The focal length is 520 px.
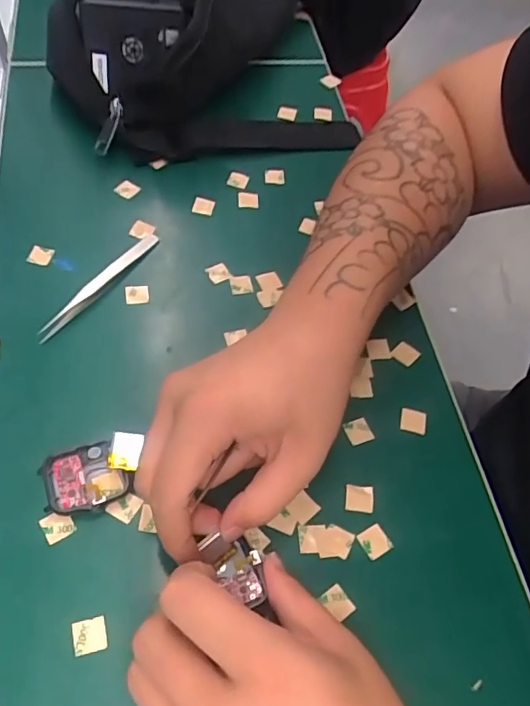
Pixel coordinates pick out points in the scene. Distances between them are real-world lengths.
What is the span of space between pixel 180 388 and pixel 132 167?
26.3 cm

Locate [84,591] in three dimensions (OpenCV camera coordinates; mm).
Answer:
(-91, 120, 250)

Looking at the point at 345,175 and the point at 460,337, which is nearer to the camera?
the point at 345,175

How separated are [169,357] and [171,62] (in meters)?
0.226

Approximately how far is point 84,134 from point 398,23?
34.01 inches

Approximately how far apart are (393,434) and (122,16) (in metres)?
0.359

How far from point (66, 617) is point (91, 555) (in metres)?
0.032

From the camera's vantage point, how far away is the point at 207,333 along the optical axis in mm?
353

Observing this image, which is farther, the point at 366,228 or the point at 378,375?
the point at 378,375

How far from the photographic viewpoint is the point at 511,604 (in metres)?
0.270

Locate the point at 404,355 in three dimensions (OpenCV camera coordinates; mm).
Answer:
(94, 3, 358)

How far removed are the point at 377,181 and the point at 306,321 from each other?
0.126 metres

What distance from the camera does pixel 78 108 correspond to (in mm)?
448

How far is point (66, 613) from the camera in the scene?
0.797ft

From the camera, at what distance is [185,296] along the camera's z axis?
368mm

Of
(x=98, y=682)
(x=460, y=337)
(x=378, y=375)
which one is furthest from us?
(x=460, y=337)

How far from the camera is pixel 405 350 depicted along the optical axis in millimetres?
360

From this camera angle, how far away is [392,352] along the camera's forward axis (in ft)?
1.178

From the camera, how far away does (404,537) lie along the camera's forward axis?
0.286m

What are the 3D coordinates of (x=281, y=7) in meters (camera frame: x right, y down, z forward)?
(0.015, -0.338, 0.558)

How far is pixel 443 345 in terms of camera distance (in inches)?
61.41

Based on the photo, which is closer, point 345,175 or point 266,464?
point 266,464

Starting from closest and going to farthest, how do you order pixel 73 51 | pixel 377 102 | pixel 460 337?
pixel 73 51
pixel 377 102
pixel 460 337
